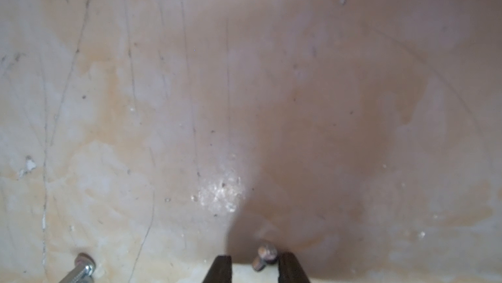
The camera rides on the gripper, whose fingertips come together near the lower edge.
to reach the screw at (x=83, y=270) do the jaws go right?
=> no
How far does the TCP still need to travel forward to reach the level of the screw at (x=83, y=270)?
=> about 16 mm
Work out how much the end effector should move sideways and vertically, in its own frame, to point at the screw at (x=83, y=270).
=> left: 92 mm / down: 22 mm
